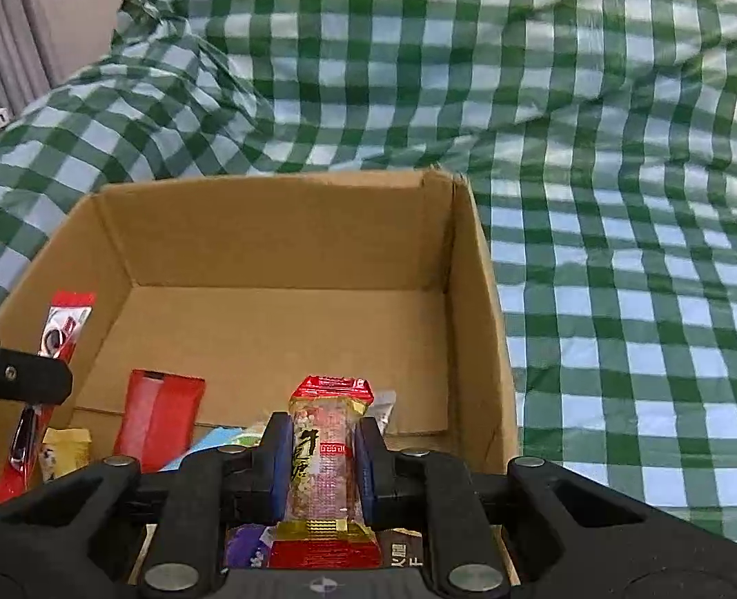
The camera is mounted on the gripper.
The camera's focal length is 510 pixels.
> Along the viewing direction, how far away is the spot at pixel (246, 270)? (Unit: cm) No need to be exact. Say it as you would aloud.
forty centimetres
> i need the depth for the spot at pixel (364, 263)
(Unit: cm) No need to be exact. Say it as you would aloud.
thirty-nine centimetres
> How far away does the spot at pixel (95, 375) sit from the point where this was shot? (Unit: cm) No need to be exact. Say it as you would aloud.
thirty-four centimetres
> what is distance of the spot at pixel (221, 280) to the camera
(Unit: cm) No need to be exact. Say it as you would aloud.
forty-one centimetres
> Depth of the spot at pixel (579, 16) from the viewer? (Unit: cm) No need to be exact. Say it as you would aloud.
forty-nine centimetres
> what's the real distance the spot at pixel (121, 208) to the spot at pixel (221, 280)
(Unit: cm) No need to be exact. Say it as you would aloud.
ten centimetres
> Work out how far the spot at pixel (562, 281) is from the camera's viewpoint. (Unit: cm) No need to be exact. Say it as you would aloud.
forty-four centimetres
